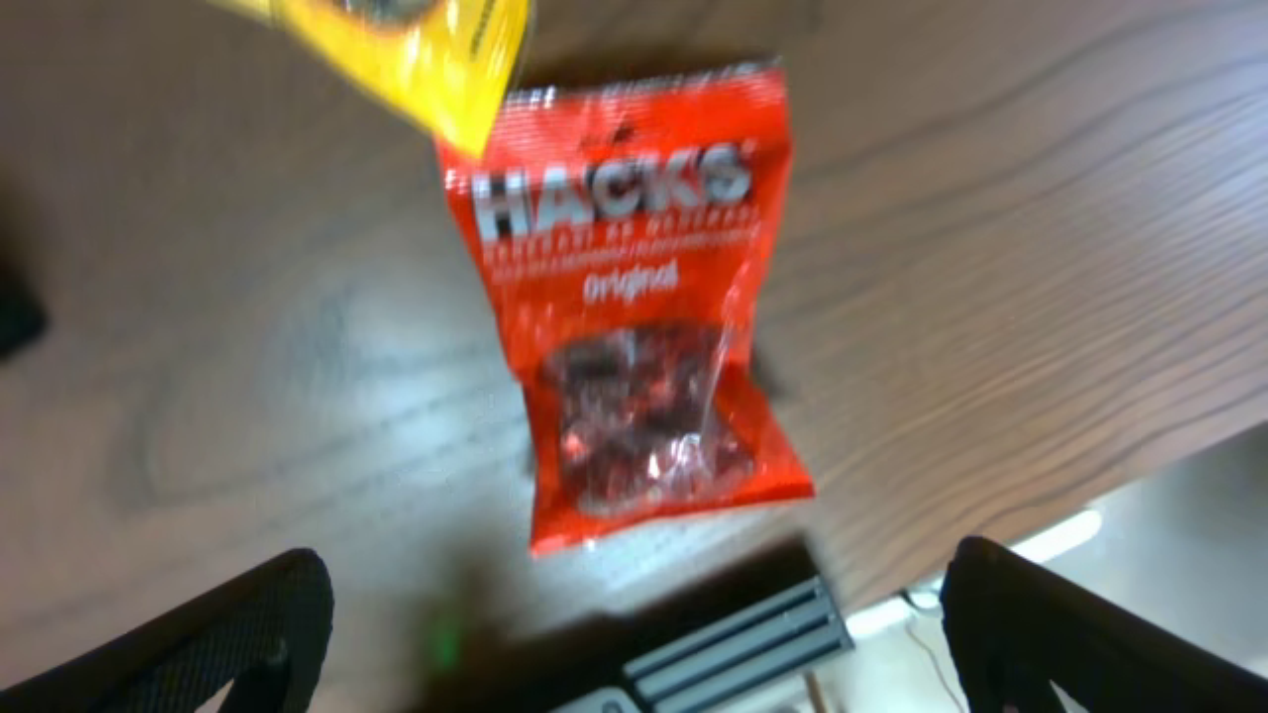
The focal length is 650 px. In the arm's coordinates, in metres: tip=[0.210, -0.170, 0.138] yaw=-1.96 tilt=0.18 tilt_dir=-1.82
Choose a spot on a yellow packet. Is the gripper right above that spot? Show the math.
Yellow packet: at (432, 60)
Spot straight below the gripper: (562, 312)
Error right in the picture ≈ -0.033 m
Error up in the picture ≈ 0.074 m
Picture right, in the arm's axes = (cos(yaw), sin(yaw)) = (cos(-1.96), sin(-1.96)) = (-0.379, -0.925)
Picture up, in the arm's axes = (-sin(yaw), cos(yaw)) = (0.925, -0.379)
Move = error right × picture right + error up × picture up = -0.033 × (-0.379, -0.925) + 0.074 × (0.925, -0.379) = (0.081, 0.002) m
Goal = tip + move = (0.210, -0.170) + (0.081, 0.002) = (0.291, -0.168) m
Distance to move = √(0.081² + 0.002²) = 0.081 m
Lined up (within 0.02 m)? 0.081 ≥ 0.02, so no
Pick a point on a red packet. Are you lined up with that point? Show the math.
Red packet: at (619, 199)
Spot straight below the gripper: (562, 312)
Error right in the picture ≈ 0.019 m
Error up in the picture ≈ 0.035 m
Picture right, in the arm's axes = (cos(yaw), sin(yaw)) = (cos(-1.96), sin(-1.96)) = (-0.379, -0.925)
Picture up, in the arm's axes = (-sin(yaw), cos(yaw)) = (0.925, -0.379)
Move = error right × picture right + error up × picture up = 0.019 × (-0.379, -0.925) + 0.035 × (0.925, -0.379) = (0.025, -0.031) m
Goal = tip + move = (0.210, -0.170) + (0.025, -0.031) = (0.235, -0.201) m
Distance to move = √(0.025² + (-0.031)²) = 0.040 m
Lined up (within 0.02 m)? 0.040 ≥ 0.02, so no
